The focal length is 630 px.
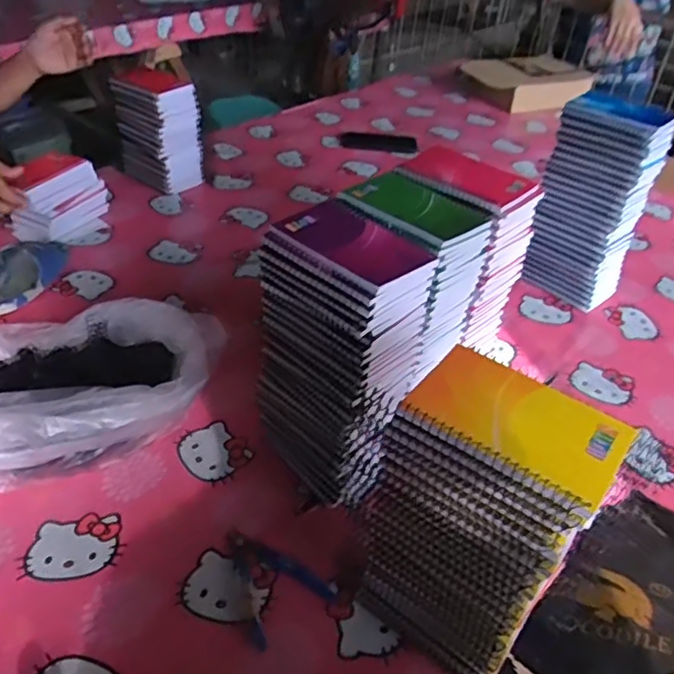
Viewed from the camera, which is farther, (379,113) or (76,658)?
(379,113)

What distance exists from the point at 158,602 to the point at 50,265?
24.37 inches

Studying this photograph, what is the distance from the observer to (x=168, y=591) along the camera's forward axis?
1.957ft

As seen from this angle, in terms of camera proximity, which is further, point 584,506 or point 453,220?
point 453,220

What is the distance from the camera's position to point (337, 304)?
0.53m

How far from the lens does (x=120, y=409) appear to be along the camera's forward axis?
2.183 ft

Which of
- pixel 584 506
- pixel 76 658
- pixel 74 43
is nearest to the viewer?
pixel 584 506

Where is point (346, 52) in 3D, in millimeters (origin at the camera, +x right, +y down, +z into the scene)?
(39, -1107, 2458)

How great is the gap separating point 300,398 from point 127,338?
304 mm

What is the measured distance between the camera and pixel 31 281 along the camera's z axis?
947mm

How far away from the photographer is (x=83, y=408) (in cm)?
66.5

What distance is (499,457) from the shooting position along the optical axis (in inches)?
15.18

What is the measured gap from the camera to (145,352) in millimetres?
842

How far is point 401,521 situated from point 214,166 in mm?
1040

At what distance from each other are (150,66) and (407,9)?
41.43 inches

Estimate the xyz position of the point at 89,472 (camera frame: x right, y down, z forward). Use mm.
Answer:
(-272, 149, 695)

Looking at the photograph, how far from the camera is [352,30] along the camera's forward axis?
7.905 ft

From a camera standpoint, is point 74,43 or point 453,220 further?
point 74,43

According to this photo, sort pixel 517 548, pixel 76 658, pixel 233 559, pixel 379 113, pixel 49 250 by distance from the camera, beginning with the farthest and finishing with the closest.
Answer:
1. pixel 379 113
2. pixel 49 250
3. pixel 233 559
4. pixel 76 658
5. pixel 517 548

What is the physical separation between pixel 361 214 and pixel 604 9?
5.609ft

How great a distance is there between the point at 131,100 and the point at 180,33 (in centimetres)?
159.1

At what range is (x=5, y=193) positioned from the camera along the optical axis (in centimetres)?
97.9

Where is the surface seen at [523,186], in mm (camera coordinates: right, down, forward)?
(195, -157, 660)
